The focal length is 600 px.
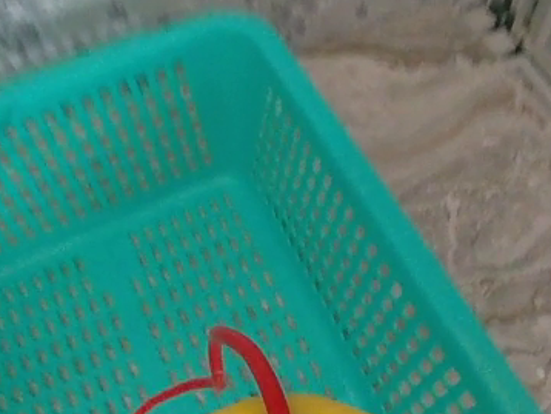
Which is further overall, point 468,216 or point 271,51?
point 468,216

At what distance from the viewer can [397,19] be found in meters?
0.467

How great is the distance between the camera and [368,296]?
0.290m

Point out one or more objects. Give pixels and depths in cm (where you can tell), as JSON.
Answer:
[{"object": "teal basket", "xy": [16, 91], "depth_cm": 30.2}, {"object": "red wire", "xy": [270, 383]}]

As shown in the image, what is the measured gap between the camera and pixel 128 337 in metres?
0.342

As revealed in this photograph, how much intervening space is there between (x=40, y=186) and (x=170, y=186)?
7.8cm

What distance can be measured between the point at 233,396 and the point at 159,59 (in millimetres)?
184

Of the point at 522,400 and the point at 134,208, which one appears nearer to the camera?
the point at 522,400

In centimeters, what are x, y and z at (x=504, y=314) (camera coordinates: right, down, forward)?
(13.0, 6.2, 34.2)

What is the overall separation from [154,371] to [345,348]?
105 mm

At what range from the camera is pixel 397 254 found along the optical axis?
25.1cm

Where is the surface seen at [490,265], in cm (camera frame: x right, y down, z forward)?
(12.8, 3.5, 35.8)

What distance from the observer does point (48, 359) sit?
0.336 m

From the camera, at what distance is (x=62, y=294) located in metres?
0.356

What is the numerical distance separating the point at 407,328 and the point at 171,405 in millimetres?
138

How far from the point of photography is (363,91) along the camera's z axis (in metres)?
0.431

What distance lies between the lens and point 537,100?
42.8cm

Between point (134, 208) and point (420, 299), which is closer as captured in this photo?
point (420, 299)
